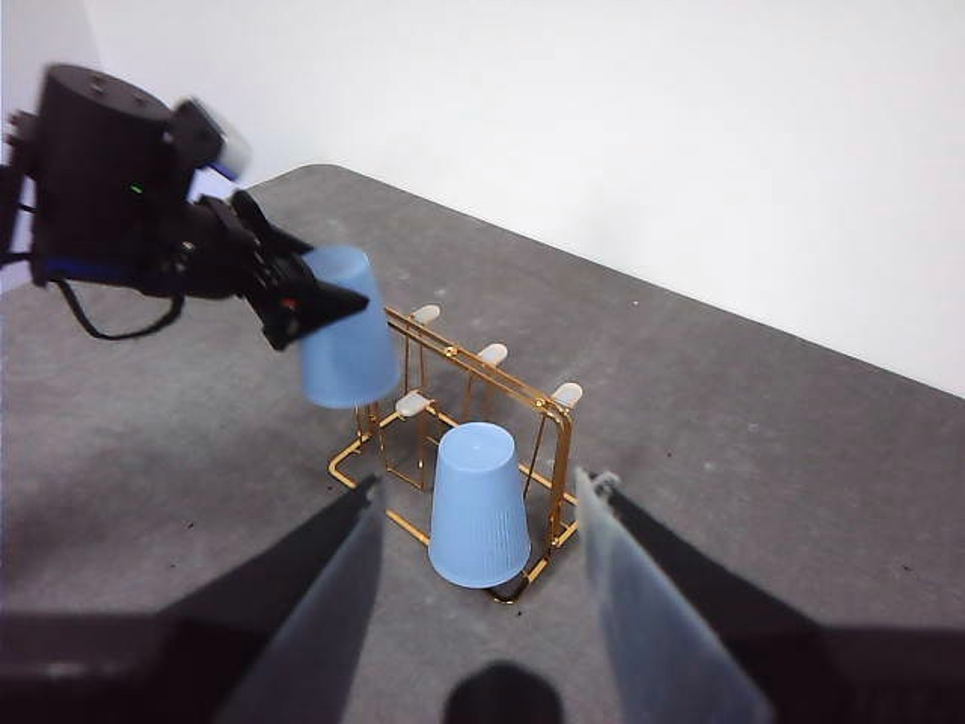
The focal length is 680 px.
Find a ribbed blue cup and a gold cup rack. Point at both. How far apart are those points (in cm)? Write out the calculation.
Ribbed blue cup: at (480, 539), depth ≈ 49.4 cm
Gold cup rack: at (554, 408), depth ≈ 49.7 cm
Difference across the image ≈ 10.9 cm
Depth difference = 49.7 - 49.4 = 0.3 cm
Distance = √(difference across the image² + depth difference²) = √(10.9² + 0.3²) = 10.9 cm
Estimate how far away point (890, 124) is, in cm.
67.5
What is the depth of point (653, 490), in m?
0.649
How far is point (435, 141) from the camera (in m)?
0.996
